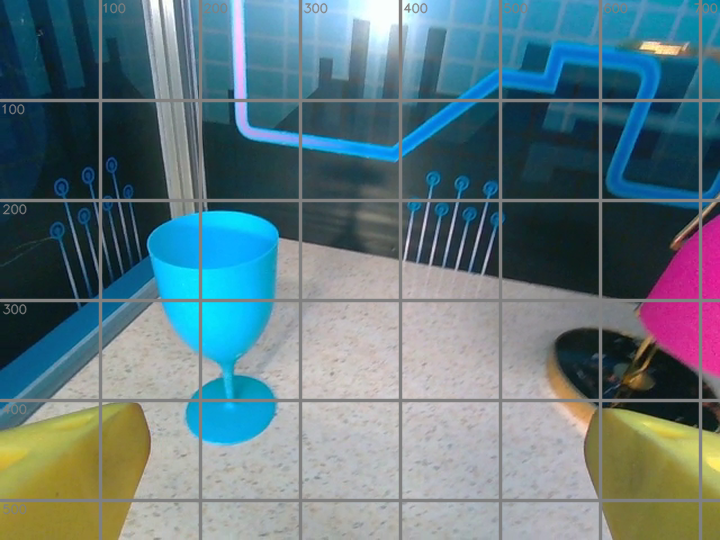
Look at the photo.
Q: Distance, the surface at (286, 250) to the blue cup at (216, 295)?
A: About 362 millimeters
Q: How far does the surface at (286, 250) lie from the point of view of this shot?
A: About 624 millimeters
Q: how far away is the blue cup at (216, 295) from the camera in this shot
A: About 265 millimeters
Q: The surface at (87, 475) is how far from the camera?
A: About 76 millimeters
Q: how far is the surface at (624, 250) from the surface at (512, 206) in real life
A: About 156 millimeters
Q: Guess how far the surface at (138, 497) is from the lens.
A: About 304 millimeters
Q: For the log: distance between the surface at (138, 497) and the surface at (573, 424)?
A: About 363 millimeters
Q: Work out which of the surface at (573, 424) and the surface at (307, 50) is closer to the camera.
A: The surface at (573, 424)
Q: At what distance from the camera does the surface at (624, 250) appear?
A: About 560 millimeters
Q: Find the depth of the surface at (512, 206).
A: About 564 millimeters
